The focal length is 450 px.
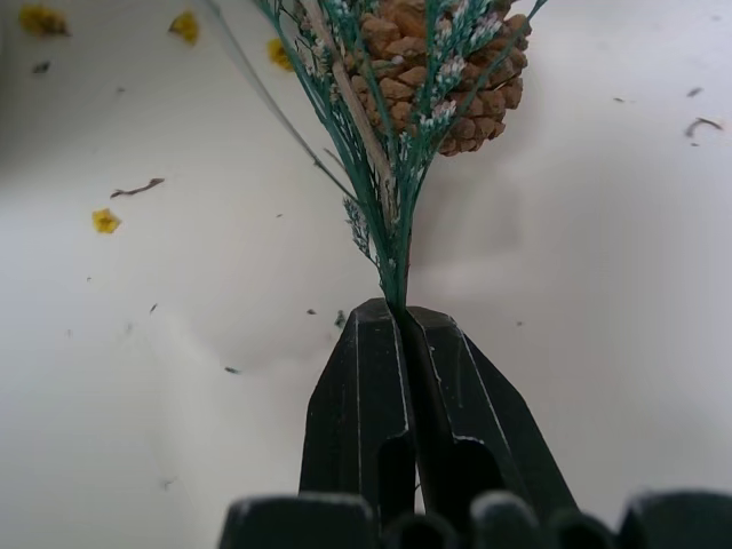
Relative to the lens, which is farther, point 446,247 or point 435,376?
point 446,247

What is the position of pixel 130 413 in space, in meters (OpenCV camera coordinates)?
(-0.056, 0.034, 0.109)

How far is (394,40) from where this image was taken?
0.300 feet

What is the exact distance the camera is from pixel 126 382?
0.360ft

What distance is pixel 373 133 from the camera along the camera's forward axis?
0.318ft

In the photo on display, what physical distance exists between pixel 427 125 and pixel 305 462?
6.6 cm

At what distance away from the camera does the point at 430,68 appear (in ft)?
0.295

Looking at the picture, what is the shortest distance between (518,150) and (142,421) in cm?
11.8

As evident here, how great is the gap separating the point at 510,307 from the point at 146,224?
9.6cm

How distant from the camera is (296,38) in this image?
112 millimetres

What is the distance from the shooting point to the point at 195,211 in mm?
113

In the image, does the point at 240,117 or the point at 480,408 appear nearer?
the point at 480,408

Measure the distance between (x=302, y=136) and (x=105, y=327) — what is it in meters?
0.067

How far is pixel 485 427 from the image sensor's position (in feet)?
0.207

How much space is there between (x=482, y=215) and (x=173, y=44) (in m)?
0.090

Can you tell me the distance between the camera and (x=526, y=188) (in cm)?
12.2

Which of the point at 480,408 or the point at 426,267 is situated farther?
the point at 426,267

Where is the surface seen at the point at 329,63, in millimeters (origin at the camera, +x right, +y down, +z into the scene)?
(-7, -44, 95)

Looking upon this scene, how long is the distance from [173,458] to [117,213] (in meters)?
0.062

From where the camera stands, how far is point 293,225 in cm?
11.4

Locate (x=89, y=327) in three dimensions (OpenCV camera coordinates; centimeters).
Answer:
(-6.6, 1.3, 10.9)
